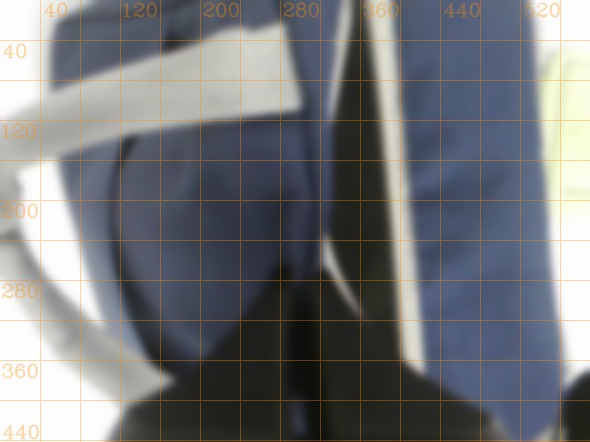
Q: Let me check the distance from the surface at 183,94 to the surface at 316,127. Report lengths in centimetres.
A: 3 centimetres
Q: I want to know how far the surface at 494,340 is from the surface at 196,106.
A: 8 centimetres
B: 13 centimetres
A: B
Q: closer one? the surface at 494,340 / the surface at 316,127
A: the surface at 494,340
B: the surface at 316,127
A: B
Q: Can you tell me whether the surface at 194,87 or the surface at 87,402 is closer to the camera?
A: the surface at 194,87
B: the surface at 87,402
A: A
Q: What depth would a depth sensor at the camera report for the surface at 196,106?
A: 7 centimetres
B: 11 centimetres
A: B
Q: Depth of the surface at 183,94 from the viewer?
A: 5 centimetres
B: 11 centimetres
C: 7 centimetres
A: B
